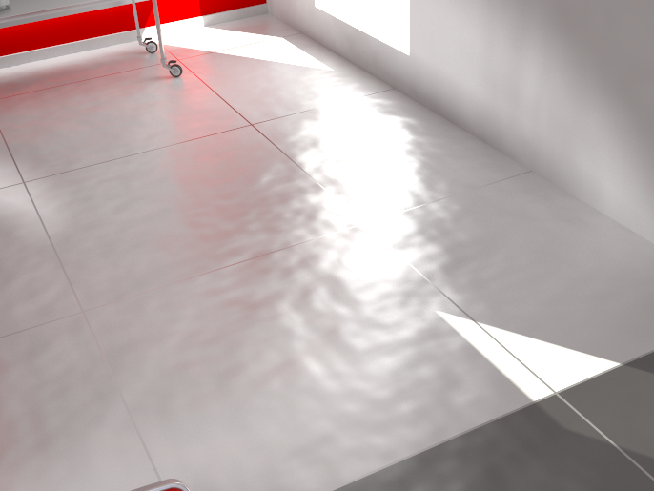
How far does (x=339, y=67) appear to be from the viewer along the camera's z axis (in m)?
6.42

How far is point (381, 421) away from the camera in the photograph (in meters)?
3.23

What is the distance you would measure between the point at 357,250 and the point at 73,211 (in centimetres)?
166

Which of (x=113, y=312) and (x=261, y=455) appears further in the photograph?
(x=113, y=312)

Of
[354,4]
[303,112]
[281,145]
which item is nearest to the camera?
[281,145]

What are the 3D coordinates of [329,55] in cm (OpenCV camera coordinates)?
(2, -150, 664)

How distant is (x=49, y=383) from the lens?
3488mm

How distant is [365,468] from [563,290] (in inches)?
55.0

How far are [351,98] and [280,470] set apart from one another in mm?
3403

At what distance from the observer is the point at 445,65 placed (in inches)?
210

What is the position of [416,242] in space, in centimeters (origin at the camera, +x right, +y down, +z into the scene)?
(45, -1, 428)

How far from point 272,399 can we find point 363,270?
972 mm

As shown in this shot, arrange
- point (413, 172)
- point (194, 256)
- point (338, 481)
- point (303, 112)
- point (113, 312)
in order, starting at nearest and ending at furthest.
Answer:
1. point (338, 481)
2. point (113, 312)
3. point (194, 256)
4. point (413, 172)
5. point (303, 112)

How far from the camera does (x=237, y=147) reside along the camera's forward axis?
5317 millimetres

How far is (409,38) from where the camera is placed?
5.63 meters

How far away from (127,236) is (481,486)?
2.36m

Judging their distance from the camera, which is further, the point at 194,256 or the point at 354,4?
the point at 354,4

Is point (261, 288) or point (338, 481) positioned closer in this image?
point (338, 481)

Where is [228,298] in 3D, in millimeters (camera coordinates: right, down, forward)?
(-462, 249, 3942)

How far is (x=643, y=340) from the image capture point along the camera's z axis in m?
3.56

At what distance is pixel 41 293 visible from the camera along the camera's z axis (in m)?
4.05

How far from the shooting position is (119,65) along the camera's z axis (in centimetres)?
670

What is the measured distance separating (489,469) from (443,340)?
0.72 meters
